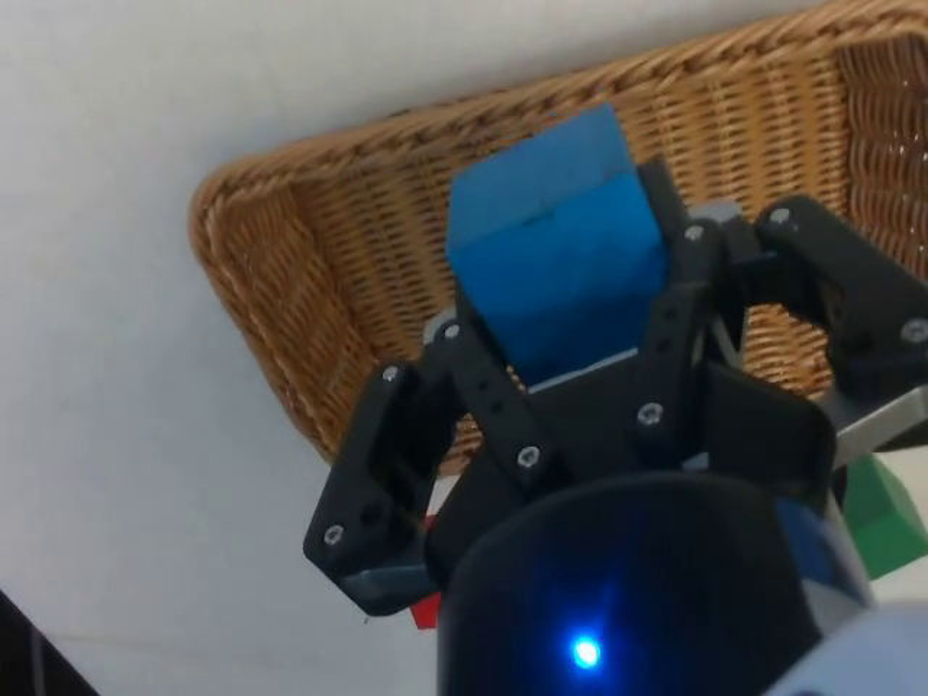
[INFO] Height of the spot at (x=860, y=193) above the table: 1.5 centimeters
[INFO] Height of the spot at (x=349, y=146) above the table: 6.5 centimeters
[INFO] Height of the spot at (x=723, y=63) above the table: 6.4 centimeters
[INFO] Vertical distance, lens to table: 36.3 centimeters
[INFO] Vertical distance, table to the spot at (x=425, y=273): 1.6 centimeters
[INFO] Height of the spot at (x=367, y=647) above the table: 0.0 centimeters
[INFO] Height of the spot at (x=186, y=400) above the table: 0.0 centimeters
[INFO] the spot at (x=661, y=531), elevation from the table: 28.8 centimeters
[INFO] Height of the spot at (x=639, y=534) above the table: 28.8 centimeters
